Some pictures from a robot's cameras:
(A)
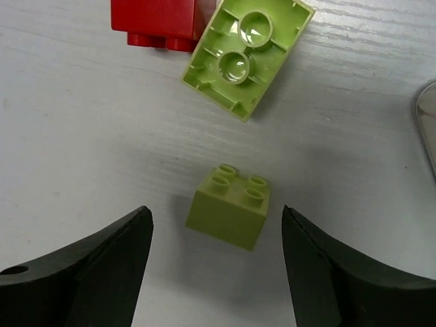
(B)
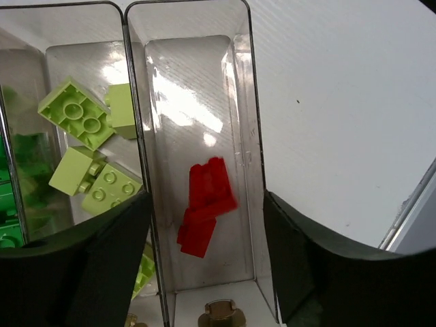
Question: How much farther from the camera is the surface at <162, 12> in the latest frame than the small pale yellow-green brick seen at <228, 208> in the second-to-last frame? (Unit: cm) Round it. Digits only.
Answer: 4

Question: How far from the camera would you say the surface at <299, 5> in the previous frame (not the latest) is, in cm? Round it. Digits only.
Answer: 11

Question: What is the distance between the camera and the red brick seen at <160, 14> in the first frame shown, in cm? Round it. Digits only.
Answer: 11

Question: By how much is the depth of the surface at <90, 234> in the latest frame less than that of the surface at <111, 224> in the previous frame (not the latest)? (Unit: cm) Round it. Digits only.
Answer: 3

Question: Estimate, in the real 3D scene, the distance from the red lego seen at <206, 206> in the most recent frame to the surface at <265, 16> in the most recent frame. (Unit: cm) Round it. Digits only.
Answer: 17

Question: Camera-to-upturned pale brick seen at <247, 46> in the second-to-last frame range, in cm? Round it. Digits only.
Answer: 12

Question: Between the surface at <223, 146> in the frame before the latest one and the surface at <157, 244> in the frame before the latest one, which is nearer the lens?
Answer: surface at <223, 146> in the frame before the latest one

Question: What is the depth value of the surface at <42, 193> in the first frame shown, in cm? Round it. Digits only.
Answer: 19

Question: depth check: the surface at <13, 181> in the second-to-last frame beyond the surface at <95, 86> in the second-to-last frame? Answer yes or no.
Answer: Yes

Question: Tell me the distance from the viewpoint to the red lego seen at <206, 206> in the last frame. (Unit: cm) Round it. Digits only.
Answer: 21

